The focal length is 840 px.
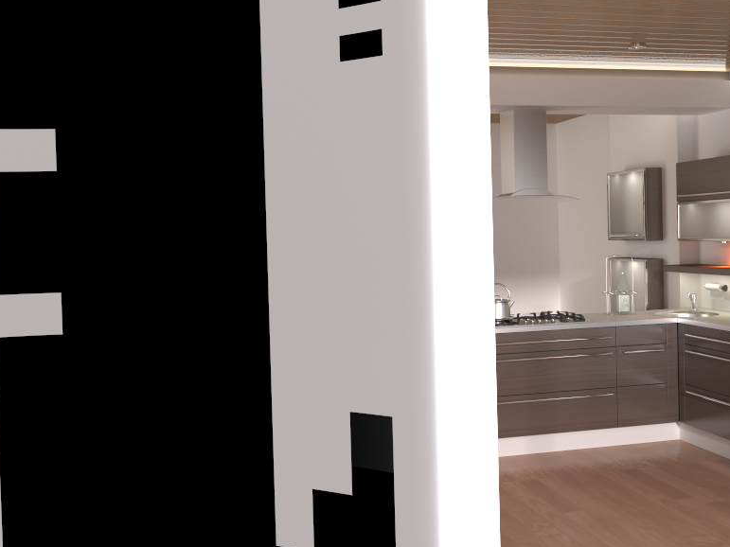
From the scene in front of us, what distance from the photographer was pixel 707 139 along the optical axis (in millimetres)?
6464

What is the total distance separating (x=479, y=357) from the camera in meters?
2.12

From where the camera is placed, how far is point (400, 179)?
79.8 inches

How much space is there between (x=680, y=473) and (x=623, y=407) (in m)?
0.73

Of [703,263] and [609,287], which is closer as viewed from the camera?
[703,263]

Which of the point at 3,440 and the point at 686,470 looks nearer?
the point at 3,440

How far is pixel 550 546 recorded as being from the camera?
4175mm

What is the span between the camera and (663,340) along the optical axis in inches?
236

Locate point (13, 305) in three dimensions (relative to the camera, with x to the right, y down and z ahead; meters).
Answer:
(-0.76, 0.07, 1.84)

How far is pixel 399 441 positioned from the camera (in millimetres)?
2052

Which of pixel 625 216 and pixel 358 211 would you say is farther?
pixel 625 216

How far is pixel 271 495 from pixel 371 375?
0.36 m

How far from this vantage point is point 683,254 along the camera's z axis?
6655 mm

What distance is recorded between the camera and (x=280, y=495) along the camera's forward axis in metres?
1.99

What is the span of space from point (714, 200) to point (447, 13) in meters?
4.52

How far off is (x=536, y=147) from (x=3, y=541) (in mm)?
4723

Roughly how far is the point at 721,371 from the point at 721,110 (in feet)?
6.70

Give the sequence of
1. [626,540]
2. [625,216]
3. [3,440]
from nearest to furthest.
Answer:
[3,440]
[626,540]
[625,216]

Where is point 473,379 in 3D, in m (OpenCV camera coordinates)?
(0.27, 0.26, 2.11)

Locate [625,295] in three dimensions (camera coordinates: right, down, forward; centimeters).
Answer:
(196, 17, 629)

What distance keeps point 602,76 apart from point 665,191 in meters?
1.37

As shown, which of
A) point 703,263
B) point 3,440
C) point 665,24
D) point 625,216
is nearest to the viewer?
point 3,440

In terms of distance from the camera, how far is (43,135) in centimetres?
184
